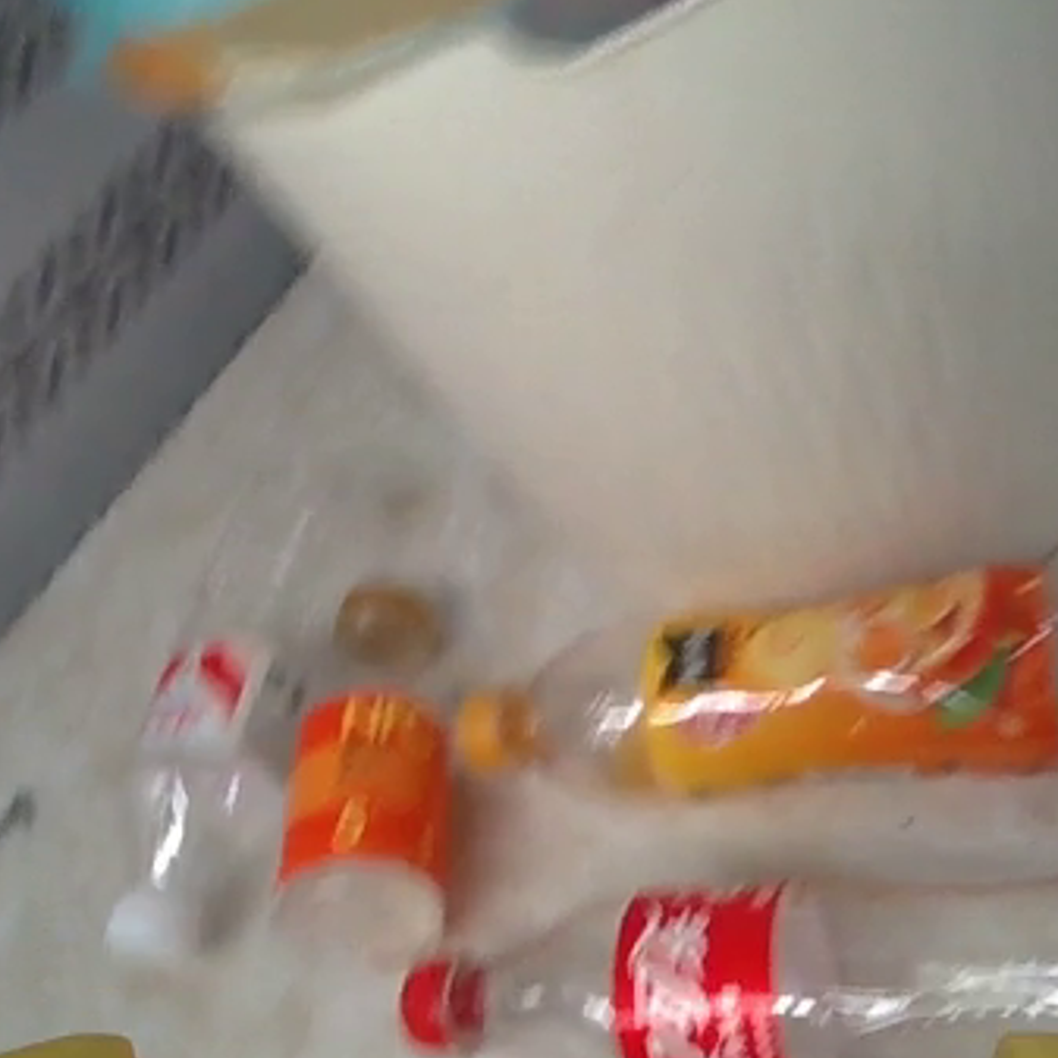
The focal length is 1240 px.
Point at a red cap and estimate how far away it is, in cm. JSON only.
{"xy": [444, 990], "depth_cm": 37.2}
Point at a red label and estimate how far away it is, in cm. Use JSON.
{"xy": [695, 952], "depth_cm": 32.7}
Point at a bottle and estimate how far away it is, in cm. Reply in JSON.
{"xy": [786, 993], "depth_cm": 31.4}
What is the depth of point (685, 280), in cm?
30.4
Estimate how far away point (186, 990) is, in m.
0.482
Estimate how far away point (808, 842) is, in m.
0.401
